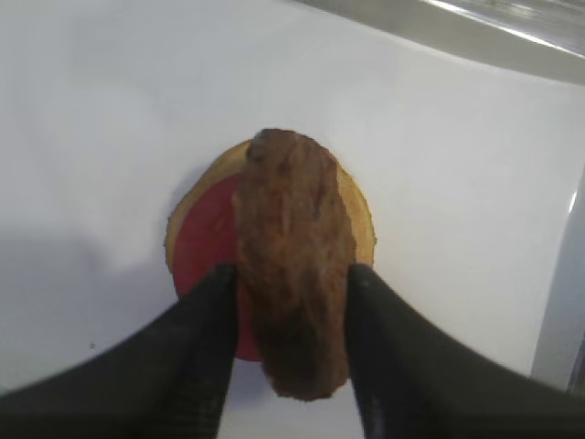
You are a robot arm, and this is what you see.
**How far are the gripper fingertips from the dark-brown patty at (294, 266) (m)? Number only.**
0.016

